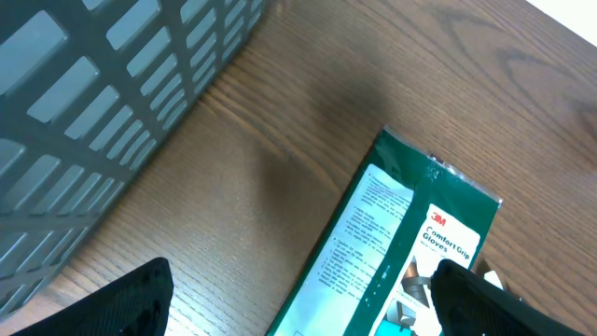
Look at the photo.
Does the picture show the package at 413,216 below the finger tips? no
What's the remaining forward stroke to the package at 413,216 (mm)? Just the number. 162
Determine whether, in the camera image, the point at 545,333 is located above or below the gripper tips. below
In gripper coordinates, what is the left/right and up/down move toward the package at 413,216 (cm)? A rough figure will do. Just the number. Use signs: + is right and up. (+11, -9)
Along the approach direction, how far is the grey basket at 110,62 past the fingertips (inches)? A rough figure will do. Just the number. 2
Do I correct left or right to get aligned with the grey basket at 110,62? left
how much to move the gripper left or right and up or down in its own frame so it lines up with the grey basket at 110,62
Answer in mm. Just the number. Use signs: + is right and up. (-73, +58)
